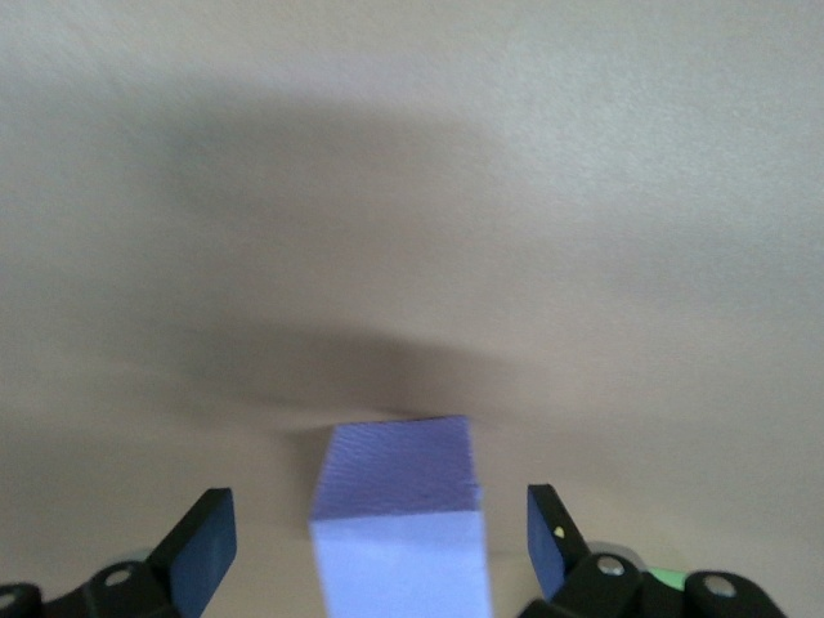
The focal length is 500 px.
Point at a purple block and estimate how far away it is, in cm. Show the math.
Location: (395, 524)
Endpoints: (310, 528), (481, 516)
Span in pixels = √((481 − 310)² + (528 − 516)²) = 171 px
True span ≈ 5.9 cm
Distance from the camera = focal length × true span / span in pixels = 500 × 5.9 / 171 = 17.3 cm
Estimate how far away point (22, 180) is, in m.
0.187
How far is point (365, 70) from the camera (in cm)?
17.3
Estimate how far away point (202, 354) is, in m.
0.210
